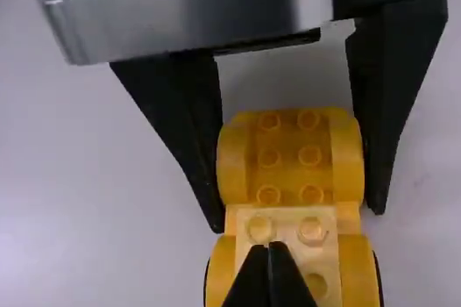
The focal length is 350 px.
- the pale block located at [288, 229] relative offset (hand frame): right by 0.6 centimeters; up by 0.0 centimeters; forward by 1.3 centimeters
